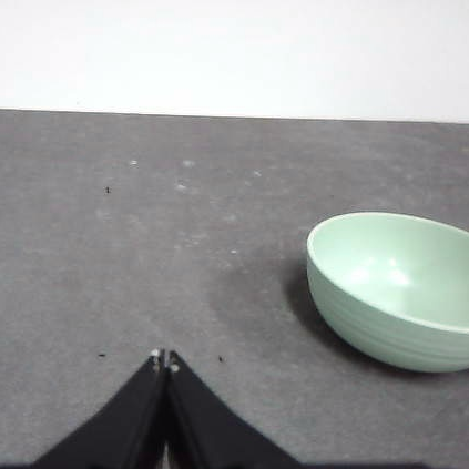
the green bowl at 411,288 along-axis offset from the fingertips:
23.2 centimeters.
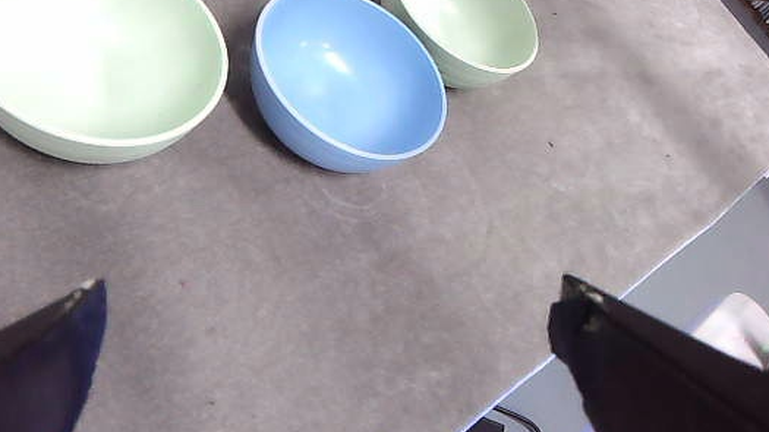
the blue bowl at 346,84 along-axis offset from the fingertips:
36.2 centimeters.
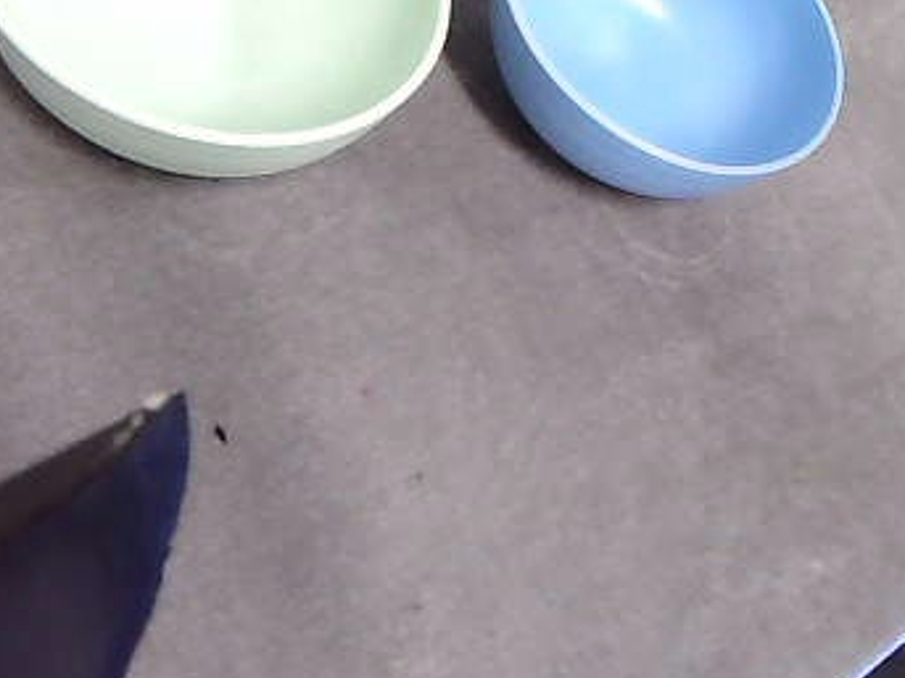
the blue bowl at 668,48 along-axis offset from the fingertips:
35.8 centimeters.
